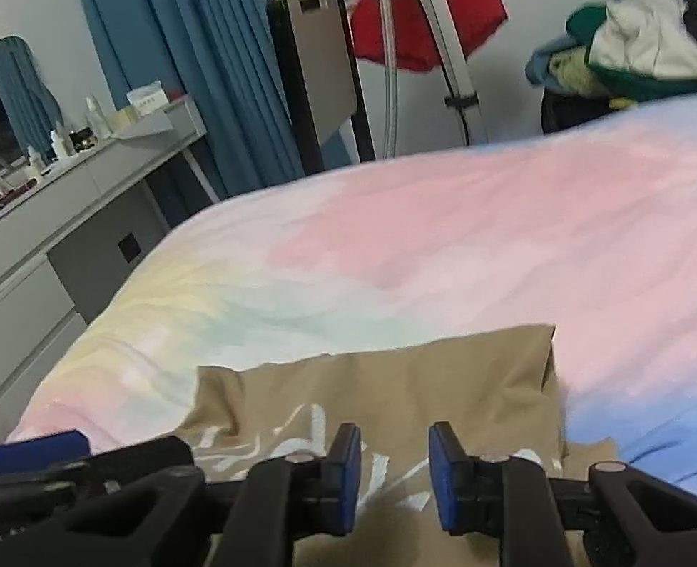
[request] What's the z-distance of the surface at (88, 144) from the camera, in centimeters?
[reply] 164.4 centimeters
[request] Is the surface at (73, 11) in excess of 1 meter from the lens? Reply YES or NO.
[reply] YES
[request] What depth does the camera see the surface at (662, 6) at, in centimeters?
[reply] 98.5 centimeters
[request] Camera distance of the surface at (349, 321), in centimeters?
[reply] 40.1 centimeters
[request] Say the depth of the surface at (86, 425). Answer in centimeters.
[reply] 39.2 centimeters
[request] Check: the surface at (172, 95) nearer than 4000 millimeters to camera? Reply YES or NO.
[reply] YES
